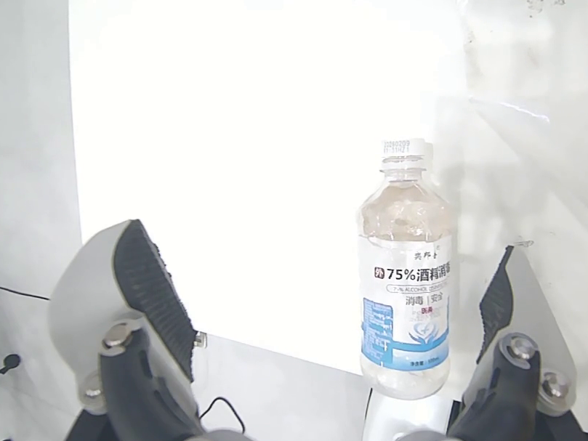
Which has the bigger maximum extent, the bottle @ column 406, row 222 or the white label @ column 403, row 276? -> the bottle
Could you tell me the width of the white label @ column 403, row 276? -> 5.7 centimeters
distance from the white label @ column 403, row 276 to the bottle @ column 406, row 222? -> 3.4 centimeters
How wide do my fingers need to spread to hold the bottle @ column 406, row 222? -> 6.0 centimeters
